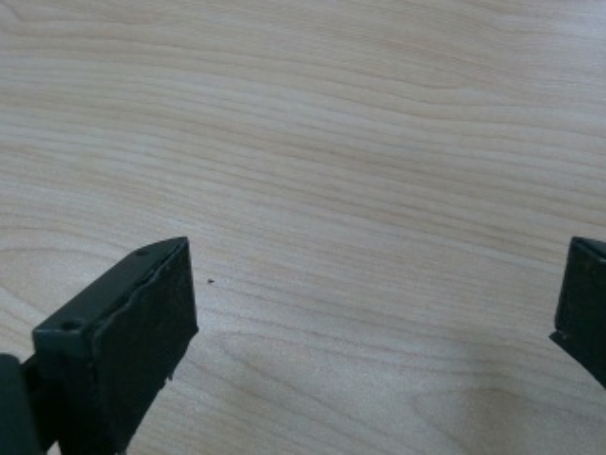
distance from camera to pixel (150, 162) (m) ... 0.163
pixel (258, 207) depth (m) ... 0.147
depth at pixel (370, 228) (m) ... 0.139
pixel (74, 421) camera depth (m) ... 0.065
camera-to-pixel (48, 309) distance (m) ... 0.135
